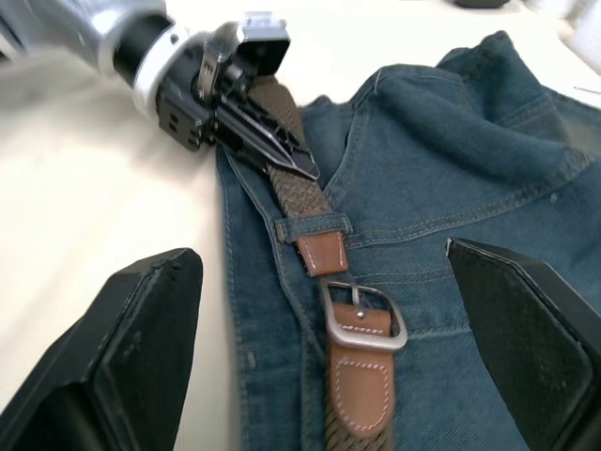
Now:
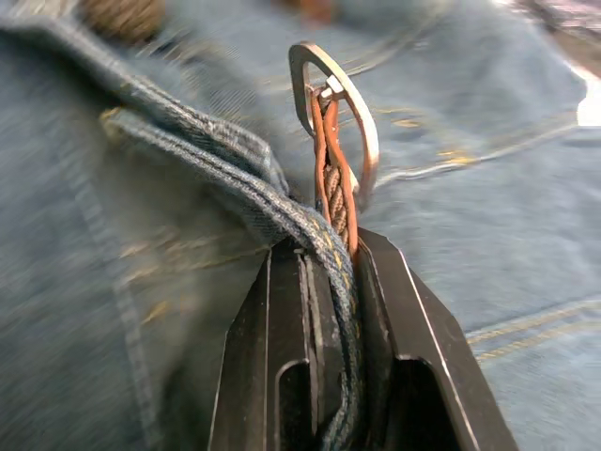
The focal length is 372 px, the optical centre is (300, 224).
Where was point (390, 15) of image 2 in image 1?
[527, 173]
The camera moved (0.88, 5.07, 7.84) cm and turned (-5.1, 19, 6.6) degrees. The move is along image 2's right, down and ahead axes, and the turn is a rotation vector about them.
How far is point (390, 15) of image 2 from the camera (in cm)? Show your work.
Same point in image 1: (527, 173)
Lens distortion: small
Without the rotation = (527, 173) rotated by (5.1, -19, -6.6) degrees = (376, 131)
Disparity in y = 131 - 15 = 116 px
Pixels from centre = 131 - 224 = -93 px
Depth = (focal length · move down - pixels from centre · move ahead) / disparity = (372 · 5.07 - (-93) · 7.84) / 116 = (1886.04 - (-729.12)) / 116 = 2615.16 / 116 = 22.5 cm
